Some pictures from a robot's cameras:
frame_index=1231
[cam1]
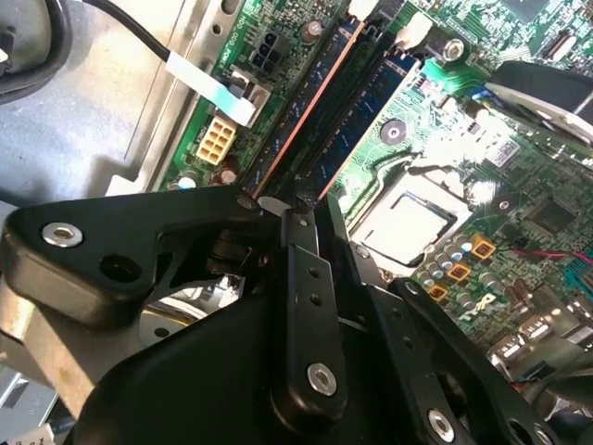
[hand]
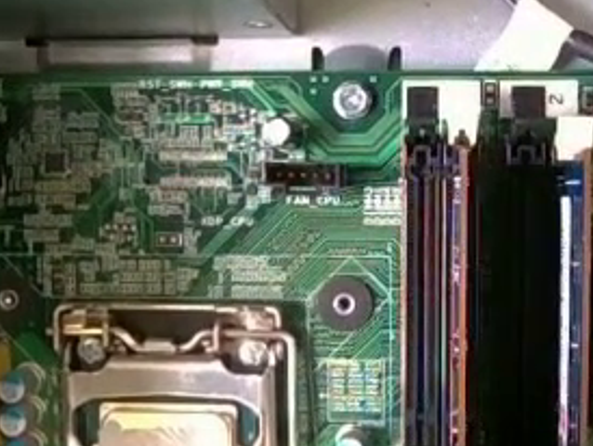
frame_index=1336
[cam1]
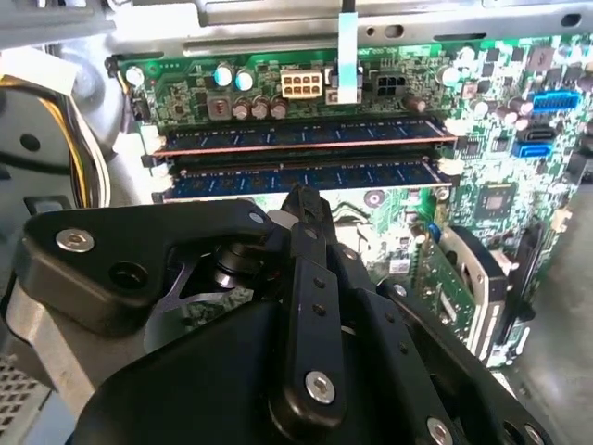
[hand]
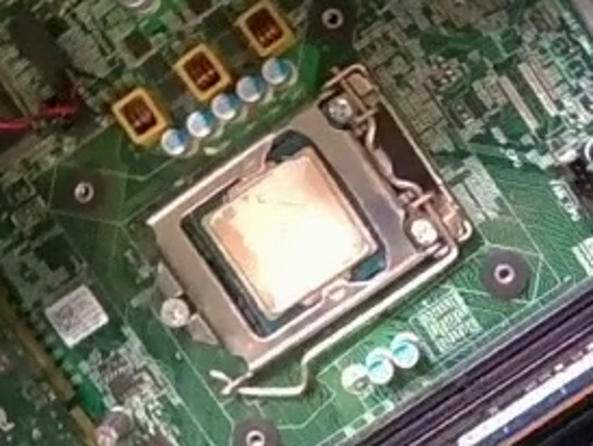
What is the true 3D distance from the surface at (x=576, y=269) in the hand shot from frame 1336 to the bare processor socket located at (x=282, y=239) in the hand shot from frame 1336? 7.2 cm.
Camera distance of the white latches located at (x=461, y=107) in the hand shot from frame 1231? 16.5 cm.
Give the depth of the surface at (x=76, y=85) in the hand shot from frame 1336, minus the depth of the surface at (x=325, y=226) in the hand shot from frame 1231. 3.3 cm.
